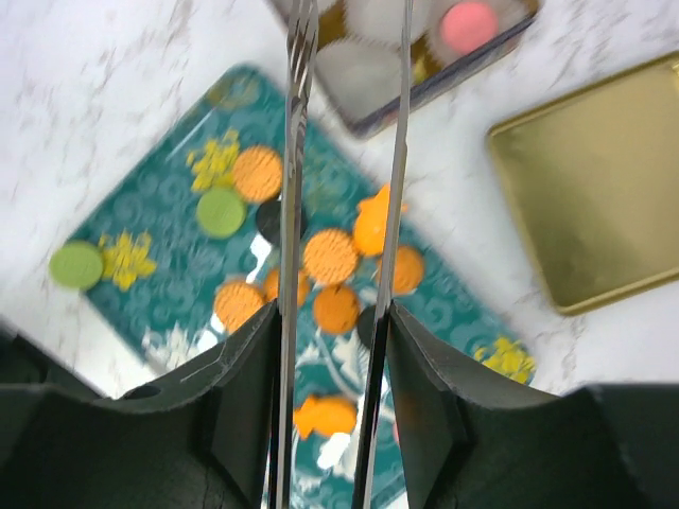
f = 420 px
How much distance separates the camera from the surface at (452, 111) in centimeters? 36.0 cm
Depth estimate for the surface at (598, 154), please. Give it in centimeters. 34.5 cm
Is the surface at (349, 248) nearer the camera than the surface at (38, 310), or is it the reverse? the surface at (349, 248)
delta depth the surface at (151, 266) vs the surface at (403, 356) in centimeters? 28.4 cm
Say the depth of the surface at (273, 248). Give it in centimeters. 37.7 cm
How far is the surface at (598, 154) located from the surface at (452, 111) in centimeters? 12.7 cm
